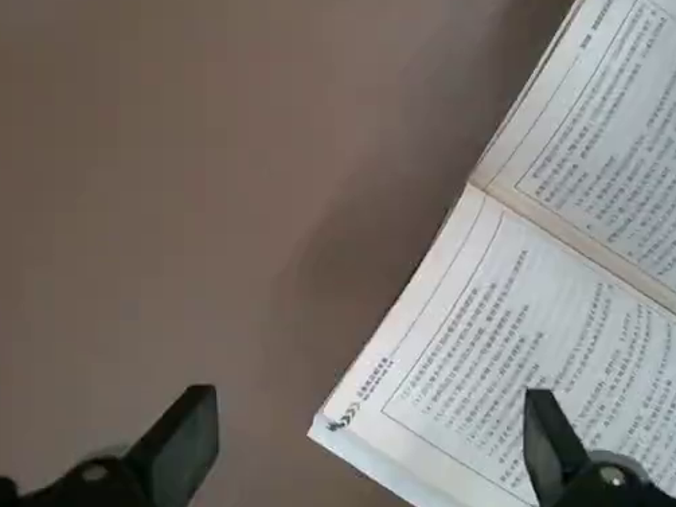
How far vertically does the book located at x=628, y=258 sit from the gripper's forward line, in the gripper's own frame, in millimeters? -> up: 16mm
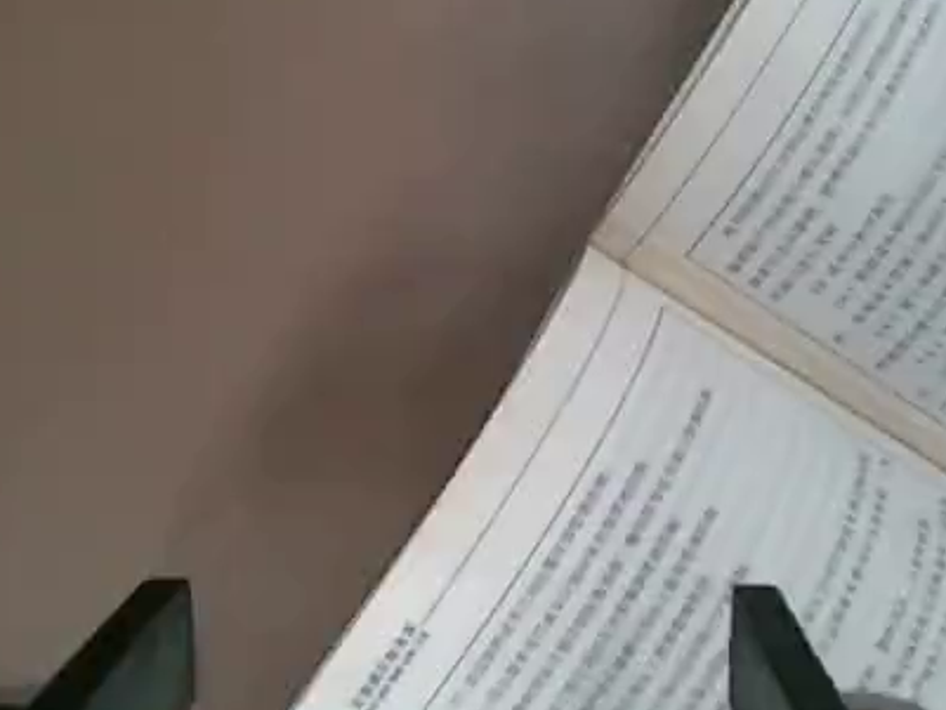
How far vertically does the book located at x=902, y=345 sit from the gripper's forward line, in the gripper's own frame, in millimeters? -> up: 28mm
